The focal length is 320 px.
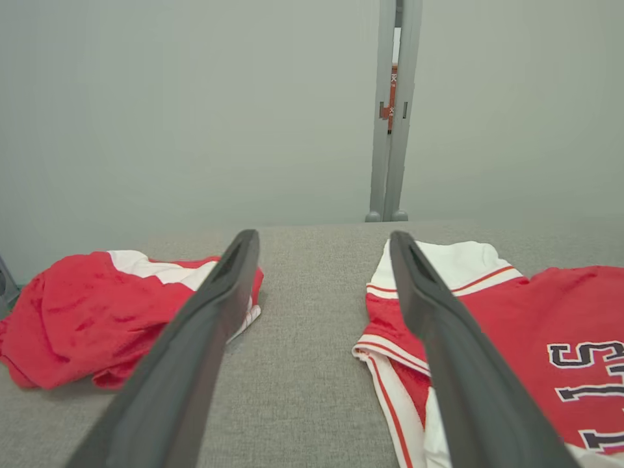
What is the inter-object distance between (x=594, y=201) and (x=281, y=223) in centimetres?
82.5

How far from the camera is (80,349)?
0.238 metres

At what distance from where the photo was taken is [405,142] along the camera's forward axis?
28.28 inches

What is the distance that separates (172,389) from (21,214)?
98.5cm

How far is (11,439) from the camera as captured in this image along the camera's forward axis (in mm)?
217

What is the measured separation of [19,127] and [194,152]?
0.380 meters

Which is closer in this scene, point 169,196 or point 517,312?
point 517,312

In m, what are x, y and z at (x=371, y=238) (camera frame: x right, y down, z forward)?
(0.081, 0.006, 0.430)

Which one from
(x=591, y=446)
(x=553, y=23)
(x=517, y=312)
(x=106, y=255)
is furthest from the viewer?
(x=553, y=23)

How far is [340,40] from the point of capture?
0.616 m

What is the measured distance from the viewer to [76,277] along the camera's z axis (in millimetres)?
310

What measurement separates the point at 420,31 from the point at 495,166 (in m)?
0.360

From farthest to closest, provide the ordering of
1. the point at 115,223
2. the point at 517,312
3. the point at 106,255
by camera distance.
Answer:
the point at 115,223
the point at 106,255
the point at 517,312

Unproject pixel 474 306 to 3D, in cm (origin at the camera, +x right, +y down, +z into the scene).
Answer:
(15.0, 6.7, 29.1)

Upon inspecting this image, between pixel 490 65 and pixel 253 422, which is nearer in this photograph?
pixel 253 422

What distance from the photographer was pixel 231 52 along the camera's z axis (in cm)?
61.7

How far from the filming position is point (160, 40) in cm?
60.1

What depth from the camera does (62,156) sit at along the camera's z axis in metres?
0.697

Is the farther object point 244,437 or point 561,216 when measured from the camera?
point 561,216

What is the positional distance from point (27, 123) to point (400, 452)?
898 mm

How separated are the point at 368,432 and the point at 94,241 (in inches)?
33.23

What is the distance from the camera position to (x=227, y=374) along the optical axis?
25.2 cm

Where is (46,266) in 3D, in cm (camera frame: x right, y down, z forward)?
(-70.8, 8.8, 82.9)
